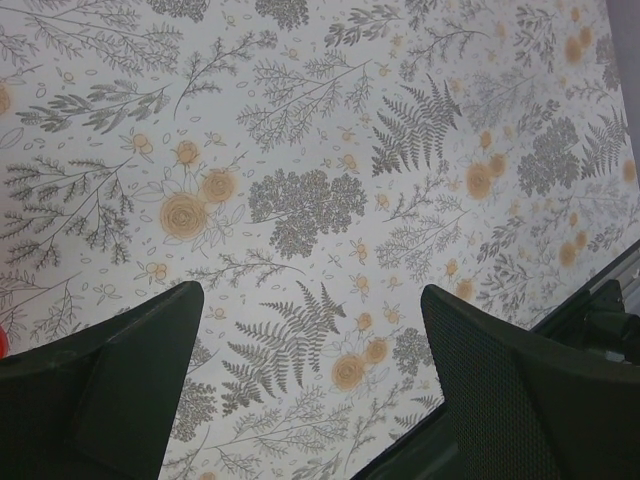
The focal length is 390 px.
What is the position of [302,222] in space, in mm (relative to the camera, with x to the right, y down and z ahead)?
(-10, -21, 393)

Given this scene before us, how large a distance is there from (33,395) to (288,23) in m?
0.396

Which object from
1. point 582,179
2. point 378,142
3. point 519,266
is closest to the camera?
point 378,142

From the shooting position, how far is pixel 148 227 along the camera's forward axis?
33.1cm

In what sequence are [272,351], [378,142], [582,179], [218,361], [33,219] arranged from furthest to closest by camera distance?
[582,179]
[378,142]
[272,351]
[218,361]
[33,219]

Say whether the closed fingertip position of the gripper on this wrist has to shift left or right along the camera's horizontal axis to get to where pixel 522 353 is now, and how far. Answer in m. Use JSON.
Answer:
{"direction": "right", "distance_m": 0.045}

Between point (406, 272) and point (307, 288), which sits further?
point (406, 272)

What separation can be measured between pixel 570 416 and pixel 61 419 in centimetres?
8.6

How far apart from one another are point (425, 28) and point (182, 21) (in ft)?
0.907

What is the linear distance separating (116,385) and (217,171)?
0.287 m

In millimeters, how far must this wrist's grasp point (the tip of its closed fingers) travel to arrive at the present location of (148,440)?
71

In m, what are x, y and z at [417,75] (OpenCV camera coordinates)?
(0.121, -0.194, 0.450)

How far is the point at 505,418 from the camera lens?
8.4 centimetres

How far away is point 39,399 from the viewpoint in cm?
6.3

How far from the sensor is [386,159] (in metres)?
0.435

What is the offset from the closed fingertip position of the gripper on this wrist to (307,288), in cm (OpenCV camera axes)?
(-0.3, 2.8, 25.0)

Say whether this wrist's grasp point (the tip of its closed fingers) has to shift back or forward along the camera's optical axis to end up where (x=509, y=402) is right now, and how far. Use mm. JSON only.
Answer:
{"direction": "back", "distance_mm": 68}

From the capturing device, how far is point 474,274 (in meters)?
0.505

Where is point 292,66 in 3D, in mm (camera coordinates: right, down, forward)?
(-19, -173, 381)

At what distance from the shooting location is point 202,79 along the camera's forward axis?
0.345m

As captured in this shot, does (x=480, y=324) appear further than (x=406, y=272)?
No

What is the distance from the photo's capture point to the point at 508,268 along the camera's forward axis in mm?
534

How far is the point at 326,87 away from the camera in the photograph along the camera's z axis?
399 mm

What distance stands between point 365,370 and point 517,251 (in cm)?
28.1

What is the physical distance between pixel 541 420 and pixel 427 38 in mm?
479

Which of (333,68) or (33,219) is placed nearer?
(33,219)

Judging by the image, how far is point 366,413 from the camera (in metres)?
0.439
